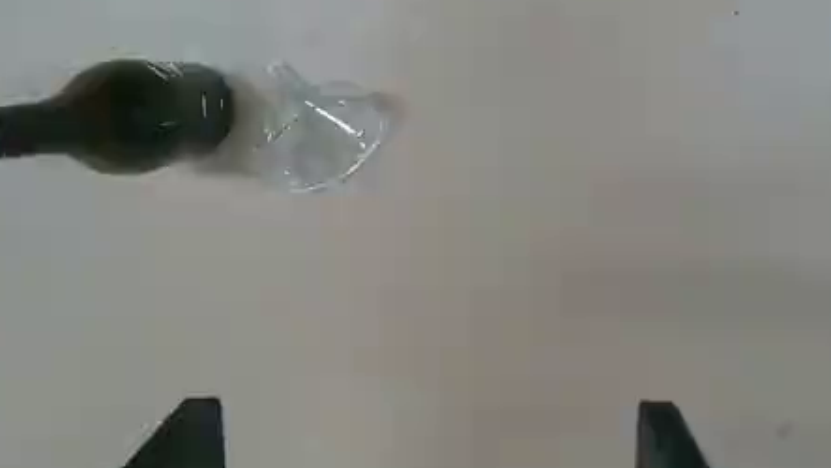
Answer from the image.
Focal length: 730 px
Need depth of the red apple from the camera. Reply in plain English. I can't see the red apple here.
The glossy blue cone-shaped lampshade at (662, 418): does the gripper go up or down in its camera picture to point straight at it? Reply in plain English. I can't tell, because I don't see any glossy blue cone-shaped lampshade.
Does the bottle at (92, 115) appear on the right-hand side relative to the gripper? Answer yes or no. No
